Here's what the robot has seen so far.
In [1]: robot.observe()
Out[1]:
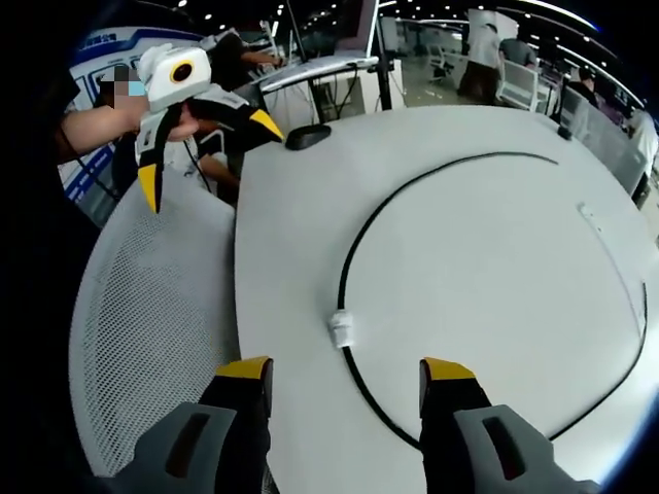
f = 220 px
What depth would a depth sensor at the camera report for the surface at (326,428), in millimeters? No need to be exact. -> about 140 millimetres
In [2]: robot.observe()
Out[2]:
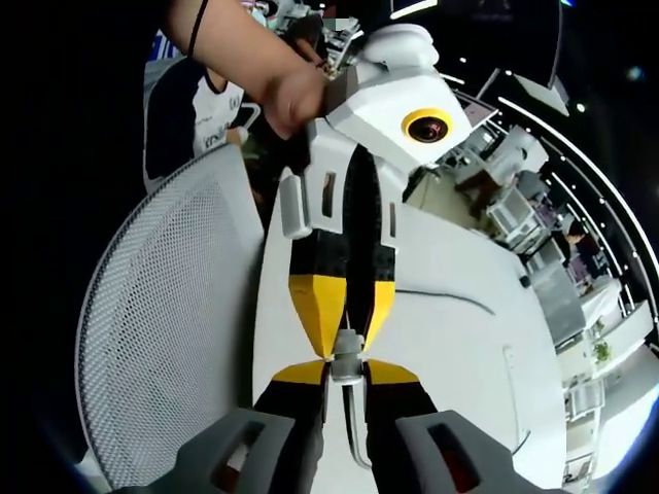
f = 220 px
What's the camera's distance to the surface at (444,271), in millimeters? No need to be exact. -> about 487 millimetres
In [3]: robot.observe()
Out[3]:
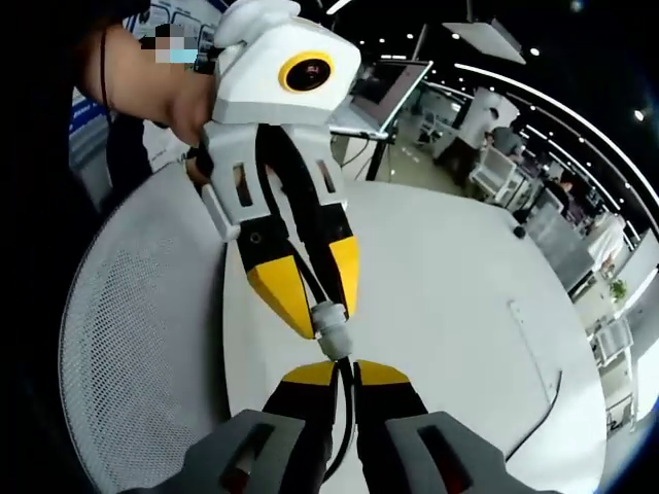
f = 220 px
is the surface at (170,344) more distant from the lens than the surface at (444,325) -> nope
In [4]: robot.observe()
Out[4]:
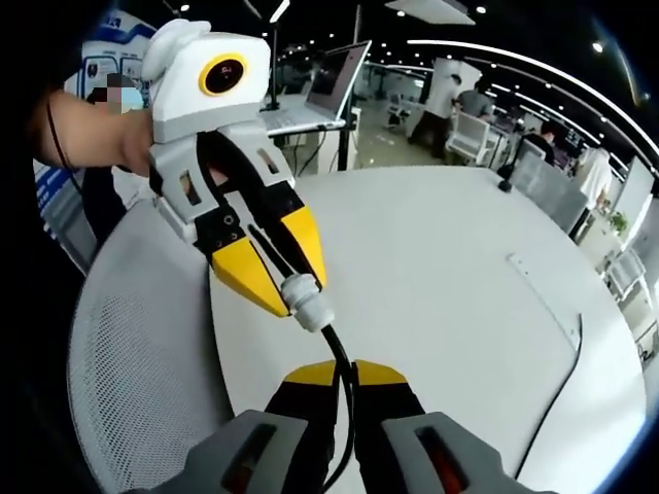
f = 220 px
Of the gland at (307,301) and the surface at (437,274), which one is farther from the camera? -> the surface at (437,274)
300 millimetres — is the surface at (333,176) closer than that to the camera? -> nope
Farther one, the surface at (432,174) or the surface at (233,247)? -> the surface at (432,174)
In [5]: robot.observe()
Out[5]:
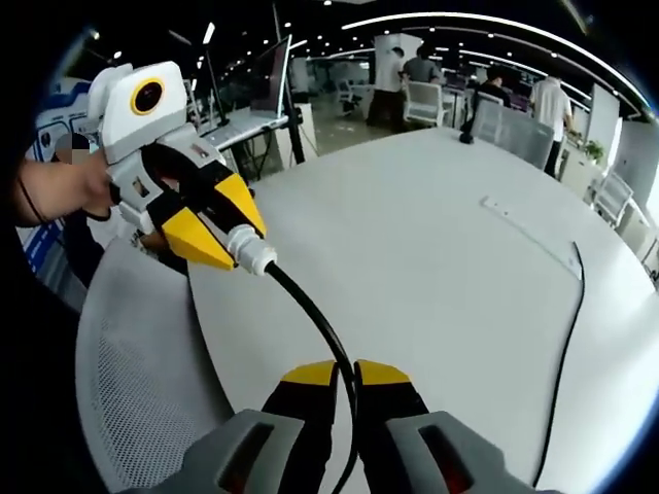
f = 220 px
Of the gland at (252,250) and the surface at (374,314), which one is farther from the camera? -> the surface at (374,314)
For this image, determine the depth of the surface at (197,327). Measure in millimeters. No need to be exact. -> about 276 millimetres
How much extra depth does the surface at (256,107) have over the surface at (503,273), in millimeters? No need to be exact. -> about 290 millimetres
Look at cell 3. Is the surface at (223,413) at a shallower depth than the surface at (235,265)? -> yep
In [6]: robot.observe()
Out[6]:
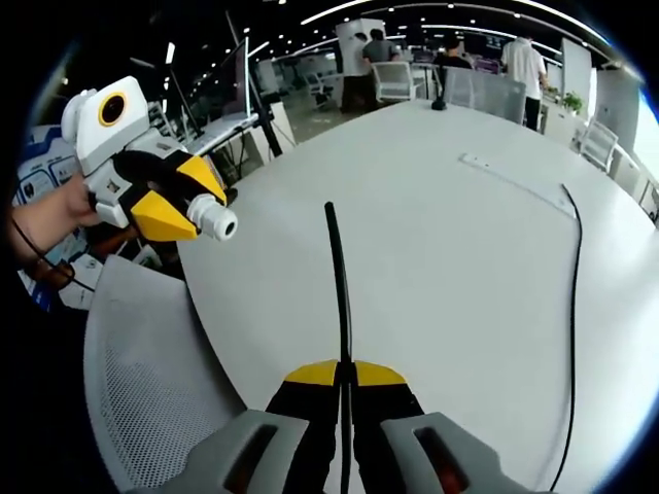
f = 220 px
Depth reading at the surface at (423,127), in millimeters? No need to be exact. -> about 552 millimetres
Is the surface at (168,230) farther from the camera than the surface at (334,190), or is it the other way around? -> the surface at (334,190)
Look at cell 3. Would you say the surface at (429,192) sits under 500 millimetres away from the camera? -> nope
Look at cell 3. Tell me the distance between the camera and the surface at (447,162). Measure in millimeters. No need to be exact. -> about 3085 millimetres
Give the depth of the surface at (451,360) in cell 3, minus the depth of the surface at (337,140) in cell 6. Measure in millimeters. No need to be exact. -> -293 millimetres
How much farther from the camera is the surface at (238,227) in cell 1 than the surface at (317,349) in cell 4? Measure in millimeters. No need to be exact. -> 45 millimetres
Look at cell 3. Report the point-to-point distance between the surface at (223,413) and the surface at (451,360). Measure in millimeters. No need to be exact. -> about 328 millimetres
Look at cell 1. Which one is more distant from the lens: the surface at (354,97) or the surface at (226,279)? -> the surface at (354,97)
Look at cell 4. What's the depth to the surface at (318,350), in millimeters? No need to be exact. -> about 247 millimetres
